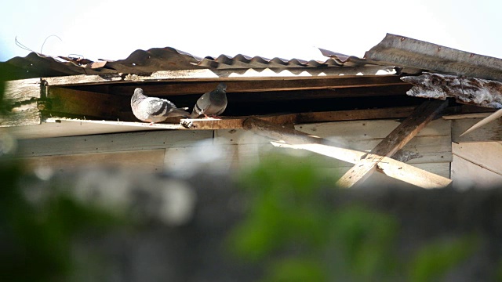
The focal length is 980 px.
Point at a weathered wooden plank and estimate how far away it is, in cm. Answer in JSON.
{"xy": [212, 75], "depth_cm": 497.1}
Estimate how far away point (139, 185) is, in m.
2.627
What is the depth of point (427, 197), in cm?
276.8
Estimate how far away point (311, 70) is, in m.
4.868
